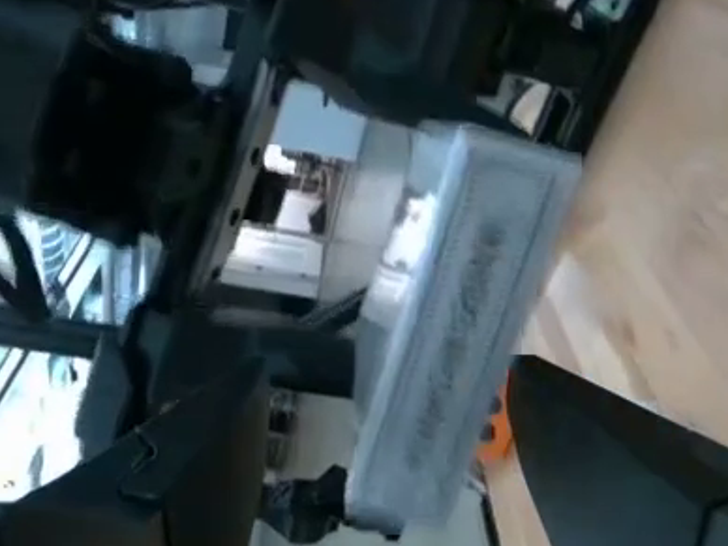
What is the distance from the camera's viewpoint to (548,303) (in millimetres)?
515

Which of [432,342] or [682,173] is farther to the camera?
[682,173]

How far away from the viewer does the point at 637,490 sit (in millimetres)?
70

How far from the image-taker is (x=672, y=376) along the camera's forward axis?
1.156 ft

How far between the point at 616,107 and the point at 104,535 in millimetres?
487

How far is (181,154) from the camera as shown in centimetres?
17.5

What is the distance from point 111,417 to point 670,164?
0.358 meters

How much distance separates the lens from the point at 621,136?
17.56 inches

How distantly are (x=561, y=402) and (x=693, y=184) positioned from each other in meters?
0.330

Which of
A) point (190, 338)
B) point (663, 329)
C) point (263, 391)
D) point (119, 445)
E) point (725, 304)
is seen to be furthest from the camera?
point (663, 329)

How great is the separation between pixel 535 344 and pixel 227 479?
47.9 centimetres

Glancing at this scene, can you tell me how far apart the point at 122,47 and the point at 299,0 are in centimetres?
5.0

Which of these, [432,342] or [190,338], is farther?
[190,338]

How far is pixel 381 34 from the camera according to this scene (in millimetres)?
444

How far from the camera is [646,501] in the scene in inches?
2.69

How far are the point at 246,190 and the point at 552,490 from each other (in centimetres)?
13.6

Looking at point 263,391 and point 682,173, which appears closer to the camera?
point 263,391

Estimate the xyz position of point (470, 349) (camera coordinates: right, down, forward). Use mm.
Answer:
(17, 13, 102)

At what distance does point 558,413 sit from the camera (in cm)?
8.7

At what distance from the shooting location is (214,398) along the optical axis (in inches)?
3.27

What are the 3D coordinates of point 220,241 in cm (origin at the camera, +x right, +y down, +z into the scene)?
(-4.6, -1.0, 19.0)

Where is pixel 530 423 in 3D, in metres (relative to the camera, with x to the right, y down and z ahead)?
(0.026, 0.024, 0.097)

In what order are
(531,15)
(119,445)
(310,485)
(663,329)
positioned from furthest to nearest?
(310,485) → (531,15) → (663,329) → (119,445)
